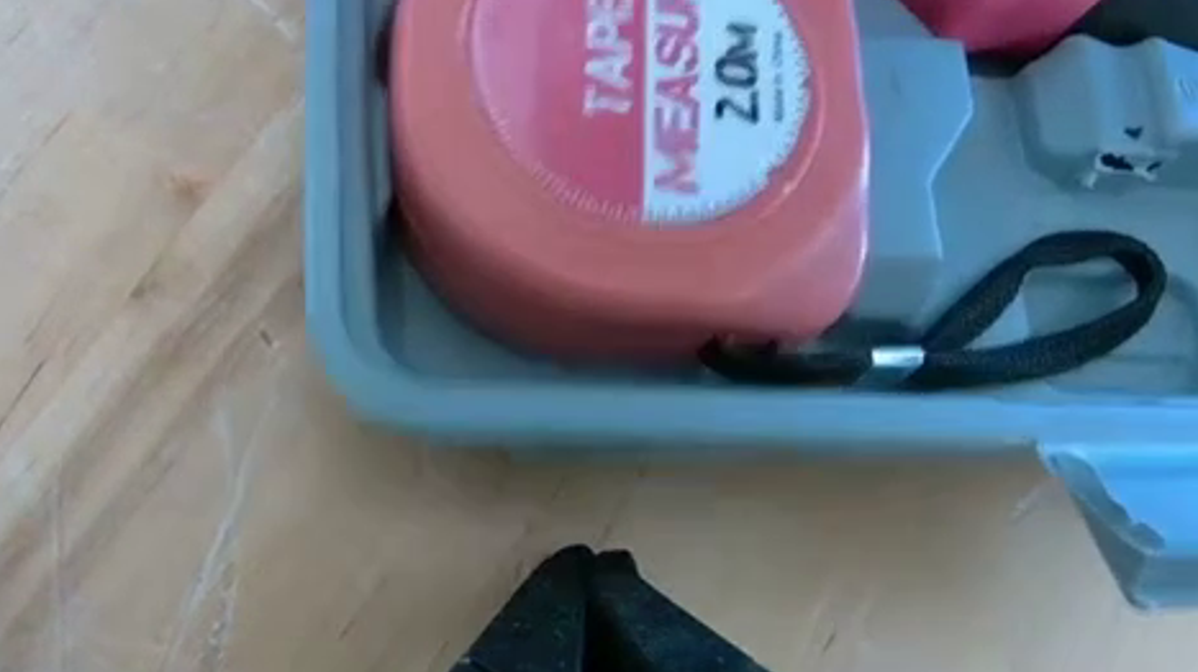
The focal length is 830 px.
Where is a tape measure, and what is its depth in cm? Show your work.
Pixel: (632, 126)
Endpoints: (396, 173), (865, 173)
Size in pixels = 865 − 396 = 469 px
Real size ≈ 5.4 cm
Depth = focal length × real size ÷ size in pixels = 830 × 5.4 ÷ 469 = 9.6 cm
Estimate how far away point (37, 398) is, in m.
0.104
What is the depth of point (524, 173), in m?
0.092
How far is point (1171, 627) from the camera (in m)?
0.127
